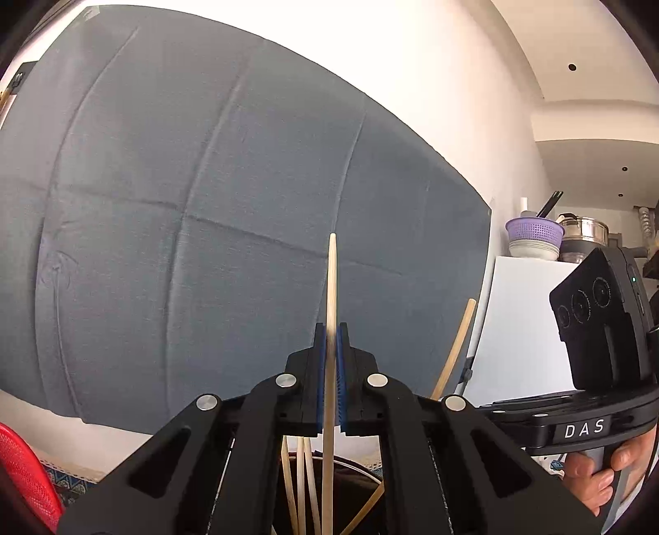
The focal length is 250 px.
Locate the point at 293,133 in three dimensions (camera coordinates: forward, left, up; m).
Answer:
(0.317, 0.050, 0.189)

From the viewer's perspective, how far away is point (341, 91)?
0.351 meters

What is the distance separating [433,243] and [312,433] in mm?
519

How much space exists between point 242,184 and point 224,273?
4.35 inches

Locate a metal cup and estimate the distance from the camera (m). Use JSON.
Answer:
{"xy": [362, 467], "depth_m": 0.141}

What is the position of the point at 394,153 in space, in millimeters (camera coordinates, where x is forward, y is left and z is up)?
(428, -123, 214)

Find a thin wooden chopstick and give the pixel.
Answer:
(332,284)

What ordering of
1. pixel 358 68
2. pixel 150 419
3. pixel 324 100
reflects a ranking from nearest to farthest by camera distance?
1. pixel 150 419
2. pixel 324 100
3. pixel 358 68

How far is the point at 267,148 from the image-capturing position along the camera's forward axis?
0.987 feet

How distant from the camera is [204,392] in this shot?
281 mm

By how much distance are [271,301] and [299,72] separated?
13.78 inches

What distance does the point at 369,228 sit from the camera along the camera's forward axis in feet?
1.339

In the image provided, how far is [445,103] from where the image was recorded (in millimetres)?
522

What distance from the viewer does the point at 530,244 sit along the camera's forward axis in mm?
624

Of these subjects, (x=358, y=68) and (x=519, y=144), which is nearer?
(x=358, y=68)

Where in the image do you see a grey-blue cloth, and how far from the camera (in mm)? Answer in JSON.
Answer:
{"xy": [206, 205], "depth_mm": 266}

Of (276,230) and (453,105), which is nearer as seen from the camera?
(276,230)

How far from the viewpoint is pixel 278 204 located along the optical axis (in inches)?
12.49

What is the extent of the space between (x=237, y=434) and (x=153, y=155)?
30.1 cm

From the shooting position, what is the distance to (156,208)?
23.3cm
